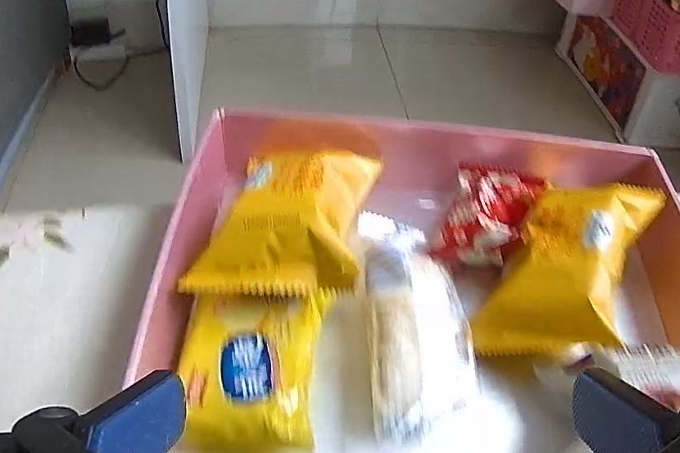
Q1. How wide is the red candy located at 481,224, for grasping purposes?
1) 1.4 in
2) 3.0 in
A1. 1

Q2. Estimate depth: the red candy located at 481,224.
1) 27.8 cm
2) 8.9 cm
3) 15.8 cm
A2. 1

